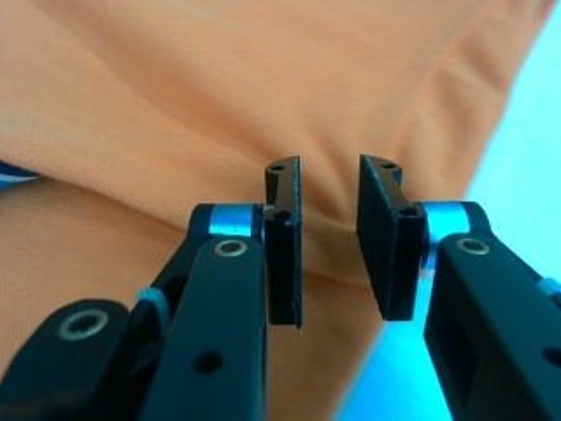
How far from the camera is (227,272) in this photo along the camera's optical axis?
0.067 metres

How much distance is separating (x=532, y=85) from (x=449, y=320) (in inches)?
5.26

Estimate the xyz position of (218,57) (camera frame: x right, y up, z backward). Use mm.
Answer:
(-23, 58, -146)

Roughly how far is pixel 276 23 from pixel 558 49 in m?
0.126

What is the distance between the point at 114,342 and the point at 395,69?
138 millimetres

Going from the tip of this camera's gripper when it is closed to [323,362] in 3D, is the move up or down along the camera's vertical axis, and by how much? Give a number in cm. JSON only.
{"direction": "down", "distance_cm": 3.3}

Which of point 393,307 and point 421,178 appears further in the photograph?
point 421,178

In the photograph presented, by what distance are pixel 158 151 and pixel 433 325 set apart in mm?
92

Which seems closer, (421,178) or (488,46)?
(421,178)

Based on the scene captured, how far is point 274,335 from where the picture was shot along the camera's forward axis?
0.320 feet

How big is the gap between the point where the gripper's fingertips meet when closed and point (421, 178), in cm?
3.7

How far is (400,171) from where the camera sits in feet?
0.315

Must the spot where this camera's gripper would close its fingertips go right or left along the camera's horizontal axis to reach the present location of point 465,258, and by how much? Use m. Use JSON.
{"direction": "right", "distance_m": 0.019}

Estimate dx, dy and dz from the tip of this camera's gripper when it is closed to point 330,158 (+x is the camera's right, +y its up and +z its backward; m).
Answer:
(0.001, 0.023, -0.008)

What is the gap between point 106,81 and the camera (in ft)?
0.473

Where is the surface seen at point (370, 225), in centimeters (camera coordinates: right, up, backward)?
(2.3, -0.4, -9.4)

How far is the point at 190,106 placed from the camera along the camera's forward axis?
13.5cm

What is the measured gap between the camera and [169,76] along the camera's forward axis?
0.140 metres

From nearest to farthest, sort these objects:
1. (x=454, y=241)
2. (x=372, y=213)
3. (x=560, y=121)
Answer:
(x=454, y=241) → (x=372, y=213) → (x=560, y=121)

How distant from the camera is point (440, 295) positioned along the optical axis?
0.071m

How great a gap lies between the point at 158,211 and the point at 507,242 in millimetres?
109

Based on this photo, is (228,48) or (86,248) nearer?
(86,248)

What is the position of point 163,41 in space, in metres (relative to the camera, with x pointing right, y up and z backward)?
(-0.044, 0.064, -0.147)

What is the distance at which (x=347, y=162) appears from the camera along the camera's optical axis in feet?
0.393

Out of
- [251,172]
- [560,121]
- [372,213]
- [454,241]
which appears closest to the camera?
[454,241]

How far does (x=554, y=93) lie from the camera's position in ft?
0.493

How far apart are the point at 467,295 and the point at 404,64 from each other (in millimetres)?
116
